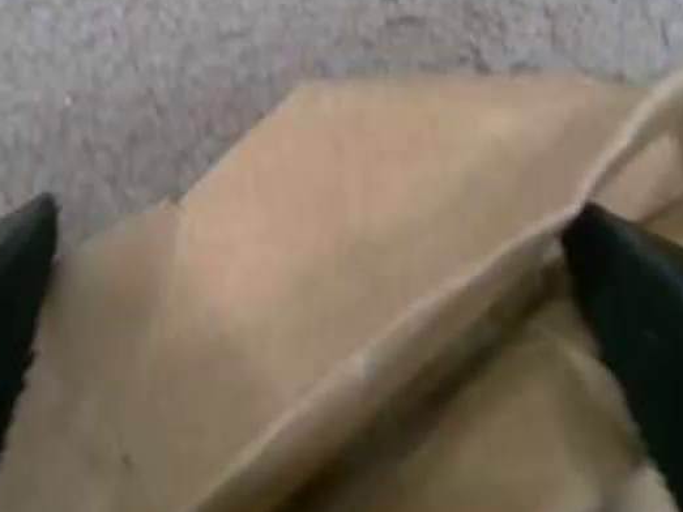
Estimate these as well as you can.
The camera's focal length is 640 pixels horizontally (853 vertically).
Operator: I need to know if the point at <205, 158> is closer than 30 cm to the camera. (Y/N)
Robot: Y
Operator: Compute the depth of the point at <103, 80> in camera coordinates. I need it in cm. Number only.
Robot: 14.4
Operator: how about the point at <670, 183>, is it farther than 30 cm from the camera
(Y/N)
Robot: N
